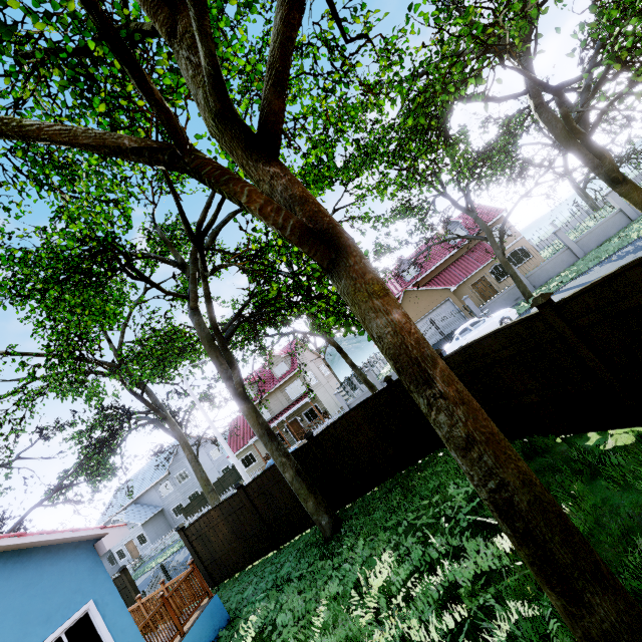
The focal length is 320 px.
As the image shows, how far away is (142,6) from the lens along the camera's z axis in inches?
146

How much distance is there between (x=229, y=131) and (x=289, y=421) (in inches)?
1264

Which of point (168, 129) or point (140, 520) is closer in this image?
point (168, 129)

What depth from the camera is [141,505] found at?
40.3 meters

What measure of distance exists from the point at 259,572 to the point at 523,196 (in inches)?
959

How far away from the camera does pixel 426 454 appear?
9.66 m

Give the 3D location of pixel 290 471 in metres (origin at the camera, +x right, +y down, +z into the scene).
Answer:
(-0.91, 4.50, 9.57)

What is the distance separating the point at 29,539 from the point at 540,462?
1030 cm

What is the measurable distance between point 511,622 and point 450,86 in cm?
735

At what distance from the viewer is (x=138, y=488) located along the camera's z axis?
136ft

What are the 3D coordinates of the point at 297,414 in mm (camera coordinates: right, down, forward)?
(-2410, 9587, 32812)

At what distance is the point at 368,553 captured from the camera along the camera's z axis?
6.97 m

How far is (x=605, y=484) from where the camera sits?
4719 mm

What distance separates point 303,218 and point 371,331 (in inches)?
54.3

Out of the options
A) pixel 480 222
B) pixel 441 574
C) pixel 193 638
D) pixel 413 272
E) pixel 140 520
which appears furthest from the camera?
pixel 140 520

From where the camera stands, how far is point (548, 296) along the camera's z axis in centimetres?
527

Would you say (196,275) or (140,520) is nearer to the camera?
(196,275)

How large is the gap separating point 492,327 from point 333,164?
16.0 meters

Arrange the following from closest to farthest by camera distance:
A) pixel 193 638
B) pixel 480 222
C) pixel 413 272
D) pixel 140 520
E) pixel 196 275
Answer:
pixel 193 638 → pixel 196 275 → pixel 480 222 → pixel 413 272 → pixel 140 520

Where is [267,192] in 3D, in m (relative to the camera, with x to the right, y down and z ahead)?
(-0.59, -1.42, 3.54)

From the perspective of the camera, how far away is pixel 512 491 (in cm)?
260

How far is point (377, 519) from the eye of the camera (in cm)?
822

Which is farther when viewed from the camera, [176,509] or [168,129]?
[176,509]
